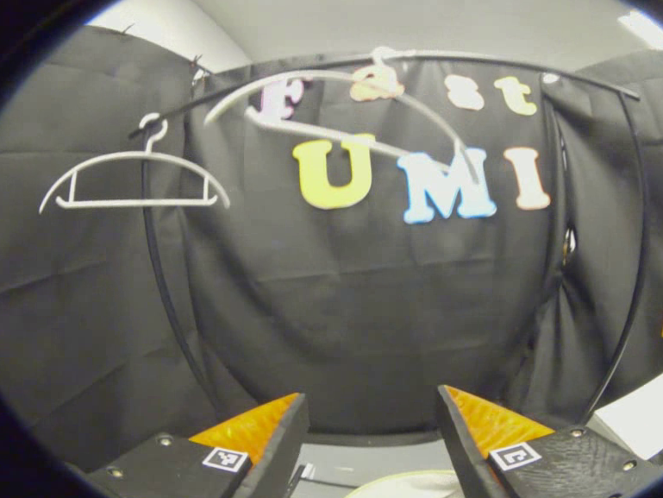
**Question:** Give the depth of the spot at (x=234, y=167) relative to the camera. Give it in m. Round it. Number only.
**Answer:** 1.06

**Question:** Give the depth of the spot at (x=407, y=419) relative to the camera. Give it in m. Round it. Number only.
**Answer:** 1.07

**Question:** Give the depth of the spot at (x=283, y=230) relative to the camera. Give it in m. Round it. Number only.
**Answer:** 1.05

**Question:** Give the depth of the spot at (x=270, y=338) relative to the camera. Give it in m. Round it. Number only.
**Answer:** 1.05

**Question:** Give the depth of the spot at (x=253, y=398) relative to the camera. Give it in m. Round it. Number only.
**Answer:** 1.10

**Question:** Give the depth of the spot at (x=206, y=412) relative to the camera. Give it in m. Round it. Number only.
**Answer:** 0.89

